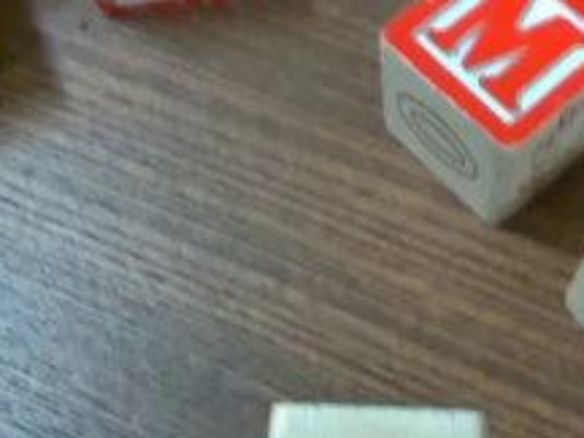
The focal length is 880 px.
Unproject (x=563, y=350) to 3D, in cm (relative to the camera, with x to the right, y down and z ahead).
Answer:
(4.6, 2.2, 14.5)

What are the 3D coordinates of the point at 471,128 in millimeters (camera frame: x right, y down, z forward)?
(28, -14, 133)

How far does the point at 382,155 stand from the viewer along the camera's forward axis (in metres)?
0.164

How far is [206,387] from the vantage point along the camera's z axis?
152mm

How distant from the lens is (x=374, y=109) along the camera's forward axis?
168 millimetres

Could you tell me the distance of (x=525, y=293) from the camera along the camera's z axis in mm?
150

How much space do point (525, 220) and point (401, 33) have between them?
1.67 inches

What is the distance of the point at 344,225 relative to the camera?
159 millimetres

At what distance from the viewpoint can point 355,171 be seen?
16.4 centimetres

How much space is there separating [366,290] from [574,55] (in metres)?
0.054

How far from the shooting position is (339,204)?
161mm

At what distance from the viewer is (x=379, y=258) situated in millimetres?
156

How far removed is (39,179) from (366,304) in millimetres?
67

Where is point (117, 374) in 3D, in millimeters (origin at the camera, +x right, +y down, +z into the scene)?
(-29, 26, 155)

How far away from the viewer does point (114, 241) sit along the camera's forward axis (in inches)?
6.47

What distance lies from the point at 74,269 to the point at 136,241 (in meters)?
0.012
